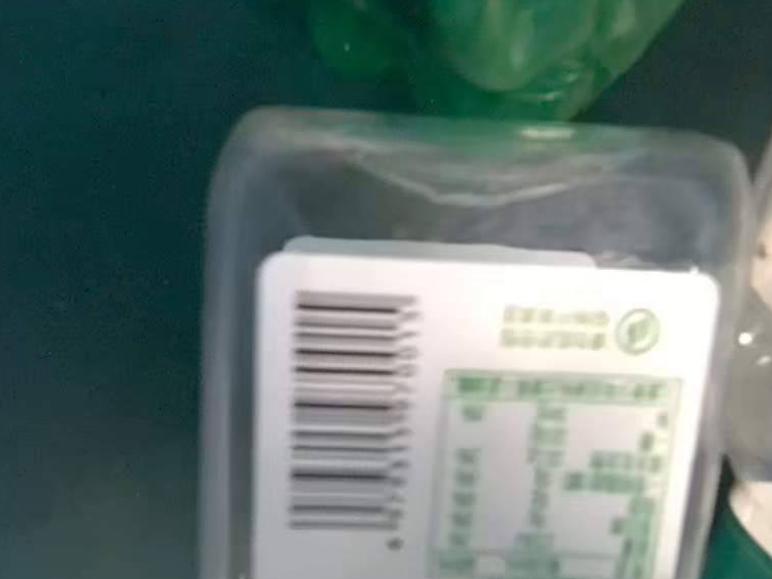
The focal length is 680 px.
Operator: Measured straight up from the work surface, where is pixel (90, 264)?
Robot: about 0.000 m
